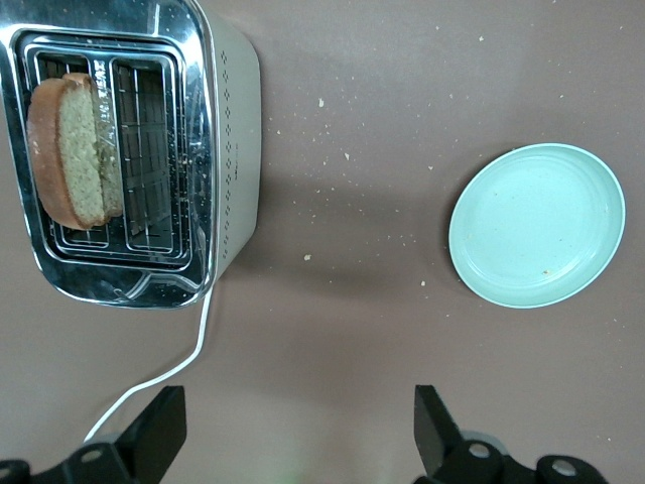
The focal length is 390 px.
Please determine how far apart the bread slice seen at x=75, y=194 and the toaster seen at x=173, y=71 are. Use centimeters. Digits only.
10.5

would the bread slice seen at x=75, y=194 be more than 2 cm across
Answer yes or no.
yes

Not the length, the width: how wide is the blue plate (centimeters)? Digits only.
20.0

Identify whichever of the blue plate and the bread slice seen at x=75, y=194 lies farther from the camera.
blue plate

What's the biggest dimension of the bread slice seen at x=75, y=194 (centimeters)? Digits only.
9.7

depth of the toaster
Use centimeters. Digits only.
26.2

